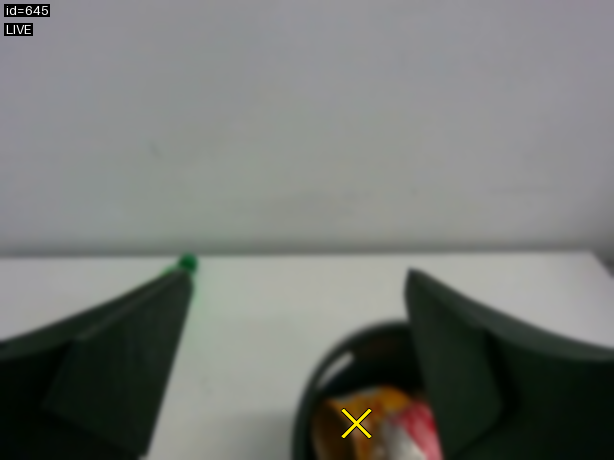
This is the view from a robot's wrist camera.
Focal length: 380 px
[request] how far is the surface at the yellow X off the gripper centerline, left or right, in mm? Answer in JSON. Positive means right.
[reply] {"right_mm": 42}
